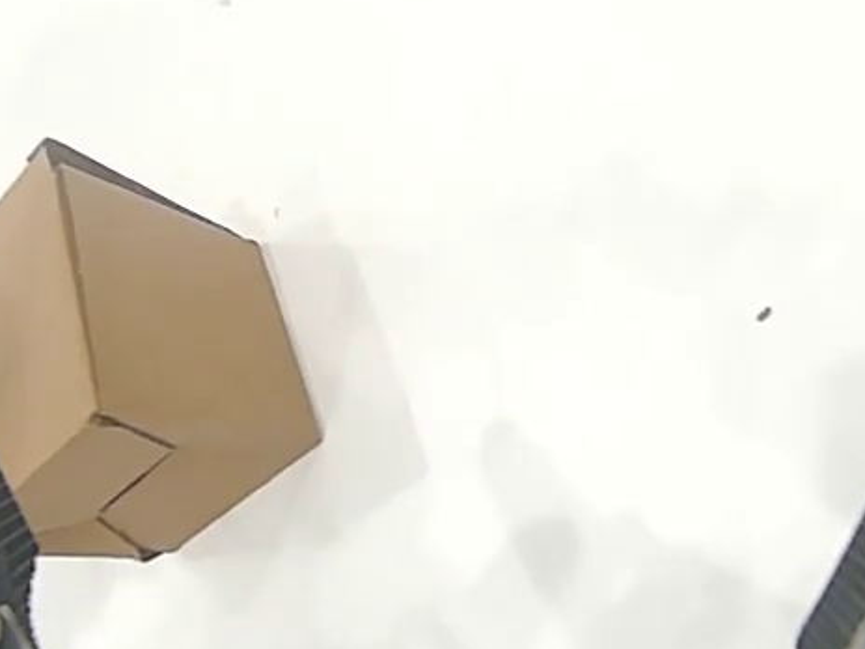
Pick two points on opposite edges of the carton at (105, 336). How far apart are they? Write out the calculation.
True size ≈ 11.7 cm
Edges: (4, 193), (228, 512)
Size in the image = √((228 - 4)² + (512 - 193)²) = 390 px
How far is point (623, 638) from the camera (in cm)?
20.8
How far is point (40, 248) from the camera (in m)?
0.24
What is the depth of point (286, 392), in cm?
27.2
